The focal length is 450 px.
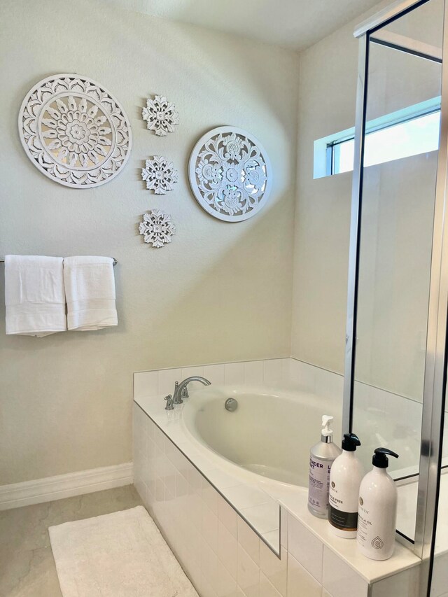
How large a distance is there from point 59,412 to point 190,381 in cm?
70

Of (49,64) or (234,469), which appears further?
(49,64)

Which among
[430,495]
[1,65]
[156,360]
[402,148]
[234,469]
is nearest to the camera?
[430,495]

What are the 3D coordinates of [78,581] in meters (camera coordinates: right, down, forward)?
(-0.57, 1.10, 1.75)

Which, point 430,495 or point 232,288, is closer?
point 430,495

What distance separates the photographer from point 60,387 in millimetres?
2355

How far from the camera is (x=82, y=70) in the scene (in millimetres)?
2268

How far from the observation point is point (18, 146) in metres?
2.17

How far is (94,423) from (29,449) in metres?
0.34

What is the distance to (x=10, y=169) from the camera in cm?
218

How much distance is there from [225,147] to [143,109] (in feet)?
1.65

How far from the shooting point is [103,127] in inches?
91.2

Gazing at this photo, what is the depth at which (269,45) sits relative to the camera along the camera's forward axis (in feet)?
8.91

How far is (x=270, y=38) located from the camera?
8.68 ft

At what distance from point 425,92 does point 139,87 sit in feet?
5.44

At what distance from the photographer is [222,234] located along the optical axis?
2.69m

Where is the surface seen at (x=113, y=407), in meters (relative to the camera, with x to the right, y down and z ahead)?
(-0.61, 0.60, 2.48)

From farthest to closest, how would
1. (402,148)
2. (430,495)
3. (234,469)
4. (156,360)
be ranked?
(156,360) > (234,469) > (402,148) > (430,495)

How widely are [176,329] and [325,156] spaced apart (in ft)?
4.57

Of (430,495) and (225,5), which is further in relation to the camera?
(225,5)

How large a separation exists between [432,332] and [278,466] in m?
1.68

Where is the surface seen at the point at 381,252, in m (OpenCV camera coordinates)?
(0.45, -0.13, 1.28)

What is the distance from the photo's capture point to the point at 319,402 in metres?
2.42
